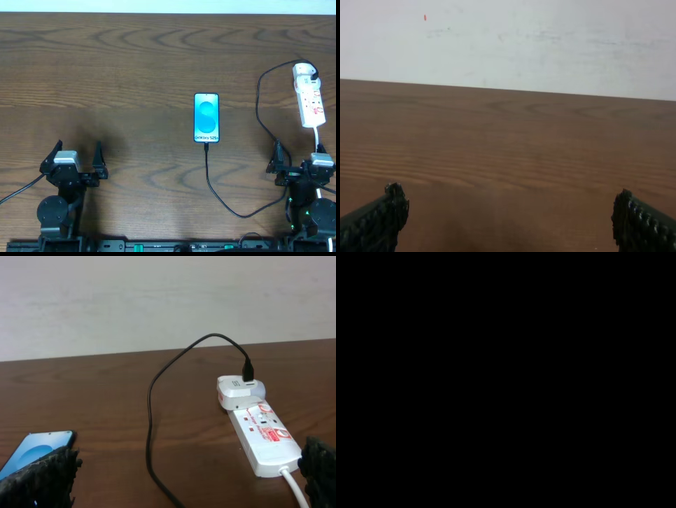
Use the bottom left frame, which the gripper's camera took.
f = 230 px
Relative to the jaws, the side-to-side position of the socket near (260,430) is 11 centimetres to the right.
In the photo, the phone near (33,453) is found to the left of the gripper.
